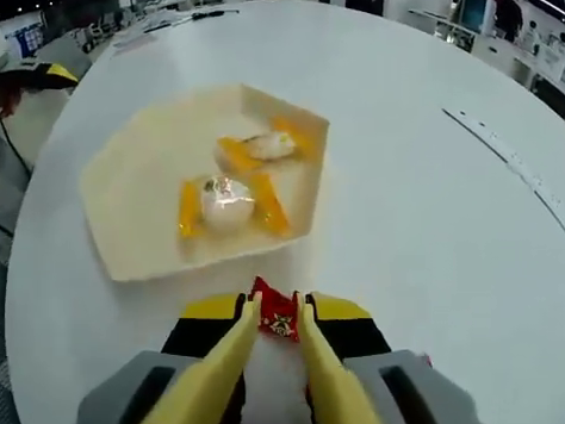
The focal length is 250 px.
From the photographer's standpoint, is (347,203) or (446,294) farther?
(347,203)

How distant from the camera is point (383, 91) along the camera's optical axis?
31.2 cm

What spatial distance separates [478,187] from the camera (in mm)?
196

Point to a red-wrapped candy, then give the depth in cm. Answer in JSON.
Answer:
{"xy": [279, 309], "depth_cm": 13.7}

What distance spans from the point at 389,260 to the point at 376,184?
71 millimetres

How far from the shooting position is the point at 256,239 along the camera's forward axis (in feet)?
0.531

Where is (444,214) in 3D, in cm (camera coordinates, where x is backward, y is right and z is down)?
(-18.0, 13.4, 0.6)

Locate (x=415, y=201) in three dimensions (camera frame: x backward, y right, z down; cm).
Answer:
(-18.9, 11.0, -0.6)

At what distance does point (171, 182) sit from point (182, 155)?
3.5 cm

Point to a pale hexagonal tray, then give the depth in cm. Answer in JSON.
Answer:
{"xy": [138, 209], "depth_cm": 18.3}

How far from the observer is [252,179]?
18.1 cm

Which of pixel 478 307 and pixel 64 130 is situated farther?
pixel 64 130

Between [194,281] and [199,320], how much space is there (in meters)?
0.074

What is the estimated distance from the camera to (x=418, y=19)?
1.949m

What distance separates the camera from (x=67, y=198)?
197mm

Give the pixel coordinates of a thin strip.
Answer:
(527, 182)

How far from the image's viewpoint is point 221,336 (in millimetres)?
77

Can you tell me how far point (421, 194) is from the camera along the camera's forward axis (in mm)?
193

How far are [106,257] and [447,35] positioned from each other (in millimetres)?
3721

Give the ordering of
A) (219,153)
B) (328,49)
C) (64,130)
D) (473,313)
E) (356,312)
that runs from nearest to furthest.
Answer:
(356,312), (473,313), (219,153), (64,130), (328,49)
